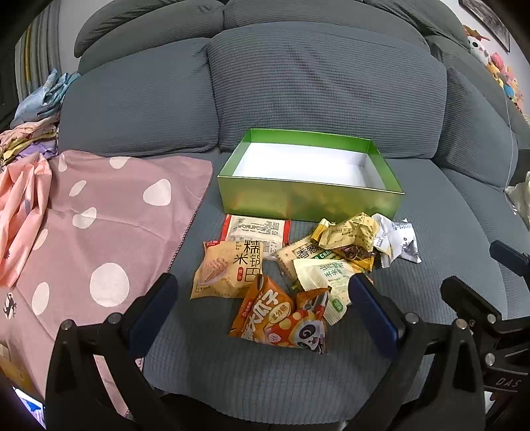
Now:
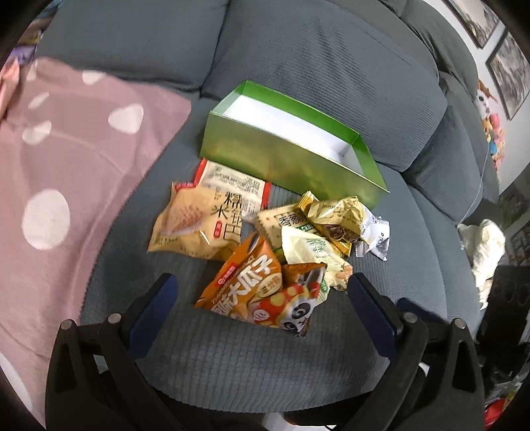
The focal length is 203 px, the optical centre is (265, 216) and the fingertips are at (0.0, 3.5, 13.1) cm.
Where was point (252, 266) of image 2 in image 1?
[262, 299]
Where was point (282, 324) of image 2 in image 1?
[296, 343]
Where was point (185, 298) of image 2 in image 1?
[223, 329]
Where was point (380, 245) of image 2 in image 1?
[408, 249]
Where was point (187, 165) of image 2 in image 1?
[216, 223]
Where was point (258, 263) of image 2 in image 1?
[267, 297]
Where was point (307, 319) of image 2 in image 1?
[317, 338]
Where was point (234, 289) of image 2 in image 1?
[251, 319]
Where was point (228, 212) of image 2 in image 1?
[247, 257]
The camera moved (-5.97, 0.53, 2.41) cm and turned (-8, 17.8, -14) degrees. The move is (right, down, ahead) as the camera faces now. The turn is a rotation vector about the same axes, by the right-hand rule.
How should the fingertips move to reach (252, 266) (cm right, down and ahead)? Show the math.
Match in image 1: (262, 299)
Lens distortion: small
Without the rotation = (262, 299) rotated by (8, -17.8, 14) degrees = (181, 261)
Disparity in x = 181 − 252 = -71 px
Pixels from centre = 181 − 265 = -84 px
Depth = (focal length × move right − pixels from centre × move ahead) / disparity = (203 × (-5.97) − (-84) × 2.41) / (-71) = (-1211.91 − (-202.44)) / (-71) = -1009.47 / (-71) = 14.2 cm
Right of the camera = (x − centre x) × depth / focal length = (252 − 265) × 14.2 / 203 = -0.9 cm
Down from the camera = (y − centre y) × depth / focal length = (266 − 216) × 14.2 / 203 = 3.5 cm
Offset = (right, down, depth) − fingertips = (-0.9, 3.5, 14.2) − (0.0, 3.5, 13.1) = (-0.9, 0.0, 1.1) cm
Between the fingers? maybe
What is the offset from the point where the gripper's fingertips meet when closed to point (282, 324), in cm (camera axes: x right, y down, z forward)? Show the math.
Match in image 1: (296, 343)
Lens distortion: noticeable, but triangulation still works here
Without the rotation = (296, 343) rotated by (8, -17.8, 14) degrees = (206, 305)
Disparity in x = 206 − 282 = -76 px
Pixels from centre = 206 − 265 = -59 px
Depth = (focal length × move right − pixels from centre × move ahead) / disparity = (203 × (-5.97) − (-59) × 2.41) / (-76) = (-1211.91 − (-142.19)) / (-76) = -1069.72 / (-76) = 14.1 cm
Right of the camera ≈ 1.3 cm
Down from the camera ≈ 8.3 cm
Offset = (right, down, depth) − fingertips = (1.3, 8.3, 14.1) − (0.0, 3.5, 13.1) = (1.3, 4.8, 1.0) cm
Between the fingers? no
